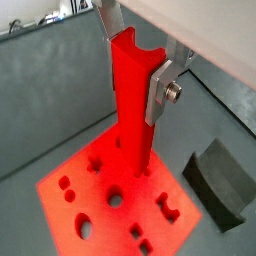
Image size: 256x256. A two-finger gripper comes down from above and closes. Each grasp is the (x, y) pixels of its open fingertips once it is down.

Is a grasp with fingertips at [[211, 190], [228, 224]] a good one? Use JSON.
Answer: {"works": false, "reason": "too_narrow"}

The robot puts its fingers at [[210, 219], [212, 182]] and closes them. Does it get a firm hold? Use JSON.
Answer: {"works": true}

